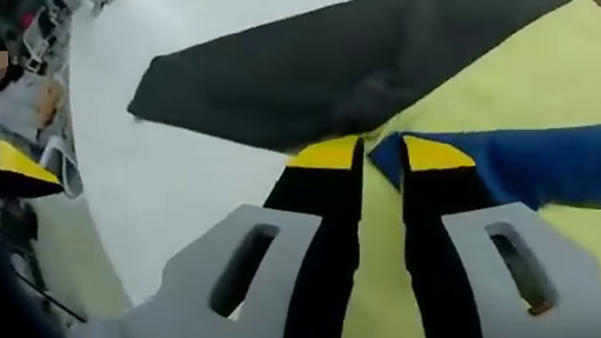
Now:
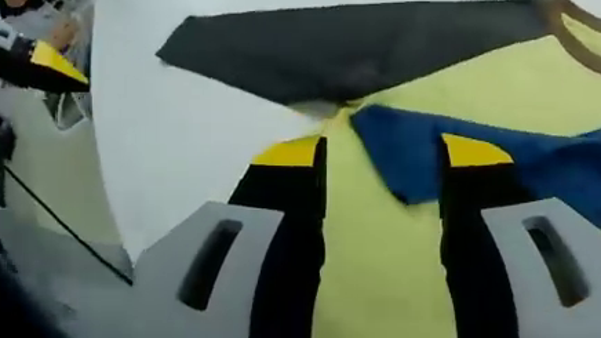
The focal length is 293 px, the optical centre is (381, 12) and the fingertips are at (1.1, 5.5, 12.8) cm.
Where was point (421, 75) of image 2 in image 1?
[445, 76]
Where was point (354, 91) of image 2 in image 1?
[365, 116]
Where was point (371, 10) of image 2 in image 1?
[360, 6]
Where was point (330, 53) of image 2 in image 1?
[321, 69]
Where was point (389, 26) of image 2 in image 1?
[389, 23]
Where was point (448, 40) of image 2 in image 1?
[468, 25]
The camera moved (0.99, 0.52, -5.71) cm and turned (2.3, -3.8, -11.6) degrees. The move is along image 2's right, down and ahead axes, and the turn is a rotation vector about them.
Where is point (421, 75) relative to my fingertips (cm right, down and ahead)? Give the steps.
Match in image 1: (445, 76)
Lens distortion: small
Without the rotation = (445, 76) rotated by (-2.3, 3.8, 11.6) degrees = (450, 103)
Disparity in x = 450 - 421 = 29 px
Pixels from centre = 450 - 381 = 69 px
Depth = (focal length * move right - pixels from centre * move ahead) / disparity = (293 * 0.99 - 69 * (-5.71)) / 29 = (290.07 - (-393.99)) / 29 = 684.06 / 29 = 23.6 cm
Right of the camera = (x - centre x) * depth / focal length = (421 - 381) * 23.6 / 293 = 3.2 cm
Down from the camera = (y - centre y) * depth / focal length = (75 - 12) * 23.6 / 293 = 5.1 cm
Offset = (right, down, depth) - fingertips = (3.2, 5.1, 23.6) - (1.1, 5.5, 12.8) = (2.1, -0.4, 10.8) cm
Between the fingers? no
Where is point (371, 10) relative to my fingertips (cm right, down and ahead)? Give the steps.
Match in image 1: (360, 6)
Lens distortion: small
Without the rotation = (360, 6) rotated by (-2.3, 3.8, 11.6) degrees = (380, 16)
Disparity in x = 380 - 371 = 9 px, too small to triangulate
Depth by eye: about 30.1 cm
Right of the camera = (x - centre x) * depth / focal length = (371 - 381) * 30.1 / 293 = -1.0 cm
Down from the camera = (y - centre y) * depth / focal length = (10 - 12) * 30.1 / 293 = -0.2 cm
Offset = (right, down, depth) - fingertips = (-1.0, -0.2, 30.1) - (1.1, 5.5, 12.8) = (-2.1, -5.7, 17.3) cm
Between the fingers? no
